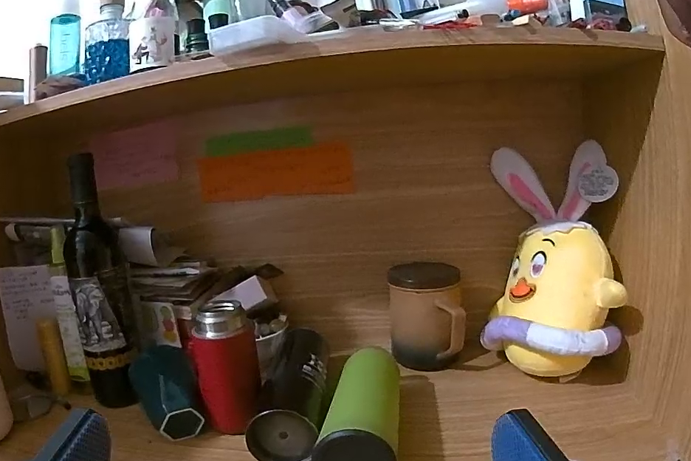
(1) If this photo were flipped left-to-right, on which side would the wine bottle @ (95,264) appear, left or right?
Solution: right
(2) Would a hand coming straight in from the left edge of the frame pass the wine bottle @ (95,264)'s horizontal position before reaching the red flask's?
Solution: yes
(3) If I want to set a napkin beside the green cup on the side facing the red flask, which side of the green cup is that in the image, right or left?
Solution: left
